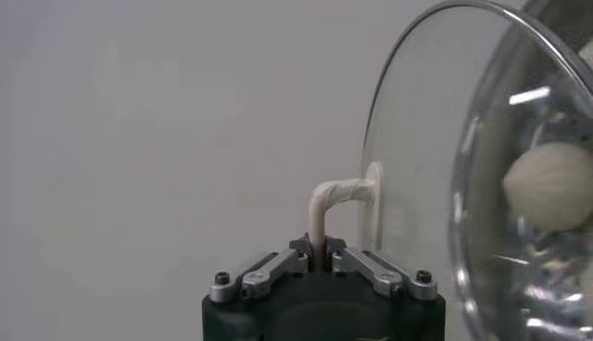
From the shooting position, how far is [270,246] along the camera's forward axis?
54.2cm

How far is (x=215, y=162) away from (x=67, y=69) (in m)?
0.331

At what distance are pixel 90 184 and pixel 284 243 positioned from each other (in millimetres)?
372

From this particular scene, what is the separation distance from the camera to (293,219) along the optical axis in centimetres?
54.1

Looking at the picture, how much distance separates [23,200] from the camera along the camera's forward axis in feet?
1.805

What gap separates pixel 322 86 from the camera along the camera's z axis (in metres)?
0.548

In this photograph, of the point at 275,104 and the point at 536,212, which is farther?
the point at 275,104

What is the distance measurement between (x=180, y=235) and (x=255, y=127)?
0.237 metres

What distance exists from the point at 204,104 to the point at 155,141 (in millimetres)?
113

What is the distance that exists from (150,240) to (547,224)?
56.6 centimetres

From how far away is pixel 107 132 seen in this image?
55.9 cm

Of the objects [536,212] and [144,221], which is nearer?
[536,212]

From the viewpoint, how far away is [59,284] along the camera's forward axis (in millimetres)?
546

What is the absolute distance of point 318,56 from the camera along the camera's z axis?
55.1 centimetres

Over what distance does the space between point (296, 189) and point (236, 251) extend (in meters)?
0.154

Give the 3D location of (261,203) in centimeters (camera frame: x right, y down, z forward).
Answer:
(-6.5, 5.6, 54.4)

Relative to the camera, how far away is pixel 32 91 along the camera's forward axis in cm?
56.0

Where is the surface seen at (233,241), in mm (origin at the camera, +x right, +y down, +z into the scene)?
(-116, 124, 544)

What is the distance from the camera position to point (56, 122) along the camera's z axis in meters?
0.557

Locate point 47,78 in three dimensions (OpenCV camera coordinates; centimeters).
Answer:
(-46.6, -17.4, 56.1)

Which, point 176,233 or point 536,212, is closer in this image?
point 536,212
